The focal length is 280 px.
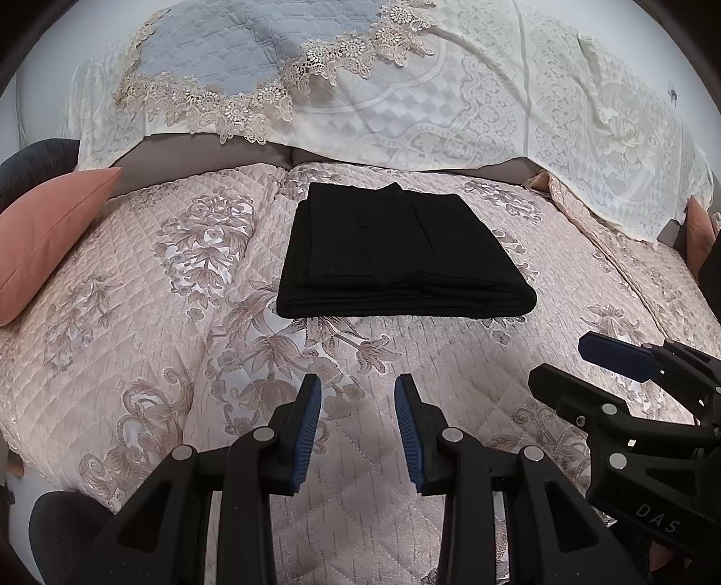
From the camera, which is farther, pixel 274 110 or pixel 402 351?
pixel 274 110

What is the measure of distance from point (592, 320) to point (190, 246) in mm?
479

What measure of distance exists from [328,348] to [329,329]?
0.060 ft

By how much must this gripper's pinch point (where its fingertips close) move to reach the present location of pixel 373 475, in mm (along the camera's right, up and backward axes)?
(11, -59, -6)

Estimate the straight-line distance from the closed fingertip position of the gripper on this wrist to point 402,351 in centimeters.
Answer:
7.4

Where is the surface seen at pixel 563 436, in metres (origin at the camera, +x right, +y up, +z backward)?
(0.151, -0.093, -0.144)

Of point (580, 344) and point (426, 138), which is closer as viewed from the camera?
point (580, 344)

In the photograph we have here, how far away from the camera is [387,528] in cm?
11.5

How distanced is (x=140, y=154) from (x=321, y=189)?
1.621 ft

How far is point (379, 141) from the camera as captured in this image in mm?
437

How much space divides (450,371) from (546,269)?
210 mm

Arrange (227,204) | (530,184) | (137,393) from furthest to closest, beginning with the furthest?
1. (530,184)
2. (227,204)
3. (137,393)

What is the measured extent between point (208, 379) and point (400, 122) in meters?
0.49

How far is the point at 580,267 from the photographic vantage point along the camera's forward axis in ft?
0.94

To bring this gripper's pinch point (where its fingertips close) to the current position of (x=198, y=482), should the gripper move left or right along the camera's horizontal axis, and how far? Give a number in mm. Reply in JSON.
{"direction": "left", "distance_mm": 45}

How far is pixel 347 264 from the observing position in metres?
0.22

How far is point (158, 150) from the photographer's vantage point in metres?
0.41

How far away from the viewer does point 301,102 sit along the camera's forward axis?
0.40 meters

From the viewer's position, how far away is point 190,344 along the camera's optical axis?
0.708 ft

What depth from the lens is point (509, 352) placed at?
19.6 centimetres

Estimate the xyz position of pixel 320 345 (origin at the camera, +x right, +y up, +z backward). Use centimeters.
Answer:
(-2.6, -2.6, -20.0)

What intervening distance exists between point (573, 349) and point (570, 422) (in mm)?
161

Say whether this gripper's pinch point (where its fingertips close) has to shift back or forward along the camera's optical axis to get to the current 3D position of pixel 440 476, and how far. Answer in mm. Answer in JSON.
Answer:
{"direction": "back", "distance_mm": 65}

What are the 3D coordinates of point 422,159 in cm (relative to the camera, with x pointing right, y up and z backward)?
(12.4, 27.9, -45.1)

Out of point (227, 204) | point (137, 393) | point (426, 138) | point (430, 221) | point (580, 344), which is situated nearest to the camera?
point (580, 344)

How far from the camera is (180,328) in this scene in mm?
219
